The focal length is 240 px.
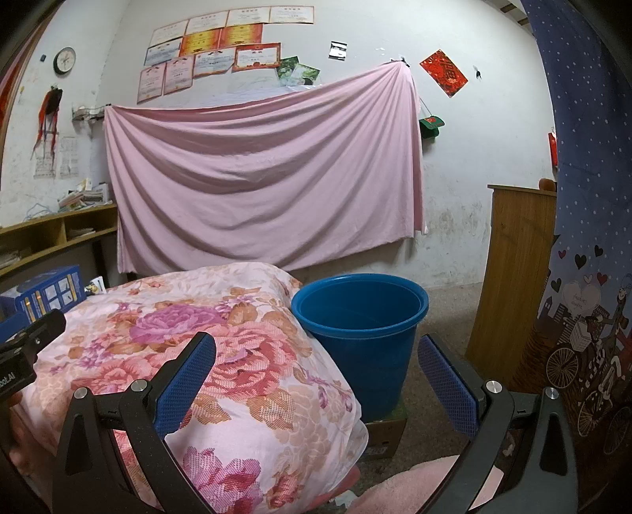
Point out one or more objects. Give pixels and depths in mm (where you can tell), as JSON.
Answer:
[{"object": "blue bucket", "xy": [361, 332], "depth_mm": 327}, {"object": "wooden cabinet", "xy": [513, 276], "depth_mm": 577}, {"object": "dark blue patterned curtain", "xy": [584, 257]}]

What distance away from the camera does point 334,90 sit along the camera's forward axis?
1057mm

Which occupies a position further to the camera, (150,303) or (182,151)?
(182,151)

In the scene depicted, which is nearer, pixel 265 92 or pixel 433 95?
pixel 265 92

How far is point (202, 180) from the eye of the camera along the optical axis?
1.083 metres

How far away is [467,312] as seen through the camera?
1.187m

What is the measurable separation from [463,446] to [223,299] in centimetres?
73.7

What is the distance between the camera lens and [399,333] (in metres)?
0.335

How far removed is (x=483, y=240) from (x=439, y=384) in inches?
70.83

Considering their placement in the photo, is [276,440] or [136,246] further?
[136,246]

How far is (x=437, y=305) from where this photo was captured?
1297 mm

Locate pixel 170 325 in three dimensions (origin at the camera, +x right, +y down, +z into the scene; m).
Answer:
(-0.180, 0.078, 0.261)

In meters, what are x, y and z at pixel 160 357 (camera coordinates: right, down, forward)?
(-0.149, 0.090, 0.190)

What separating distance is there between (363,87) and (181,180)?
110.1 centimetres

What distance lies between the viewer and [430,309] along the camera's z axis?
1.251 meters

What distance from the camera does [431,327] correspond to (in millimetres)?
1095

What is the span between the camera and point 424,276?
145.1 centimetres

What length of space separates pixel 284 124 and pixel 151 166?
74.3 centimetres
